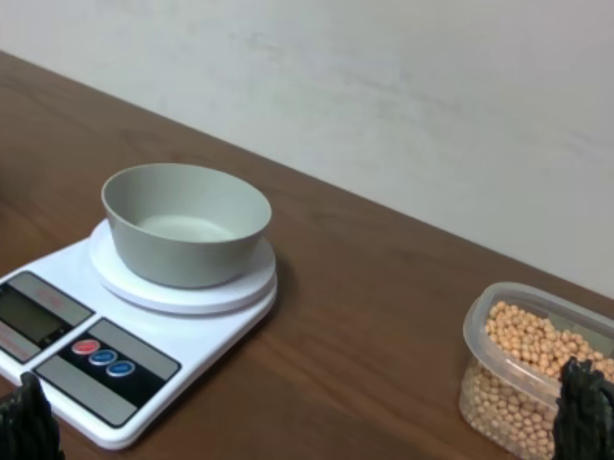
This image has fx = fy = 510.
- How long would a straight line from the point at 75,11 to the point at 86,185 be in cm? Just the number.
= 39.7
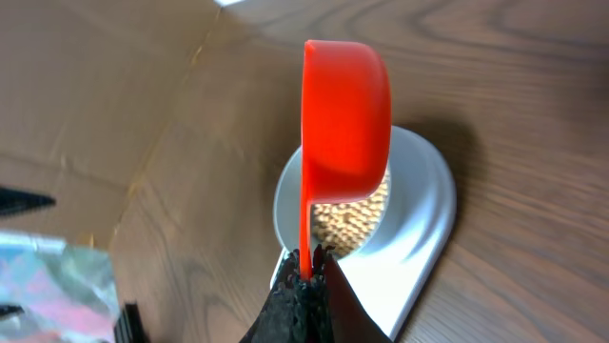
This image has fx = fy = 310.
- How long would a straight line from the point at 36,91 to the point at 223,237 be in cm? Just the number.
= 64.8
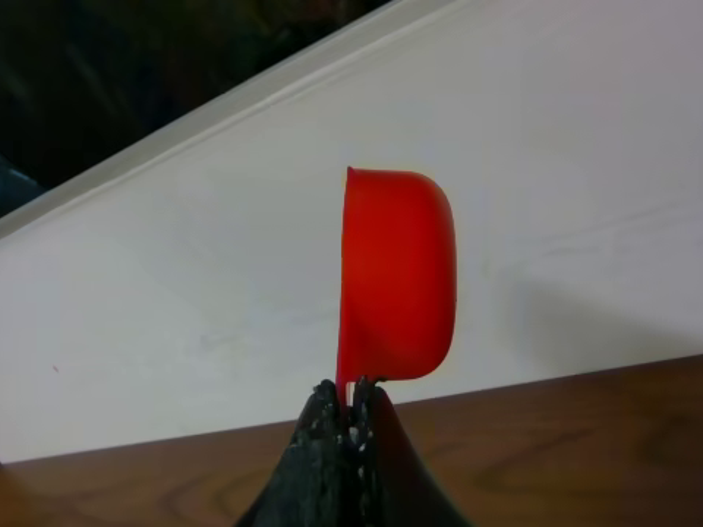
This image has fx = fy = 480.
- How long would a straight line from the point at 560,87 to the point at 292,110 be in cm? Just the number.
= 21.6
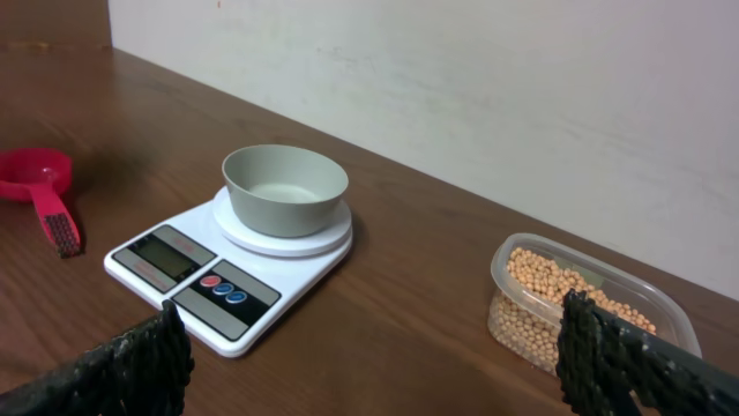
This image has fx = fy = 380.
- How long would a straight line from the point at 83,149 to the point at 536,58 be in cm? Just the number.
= 63.0
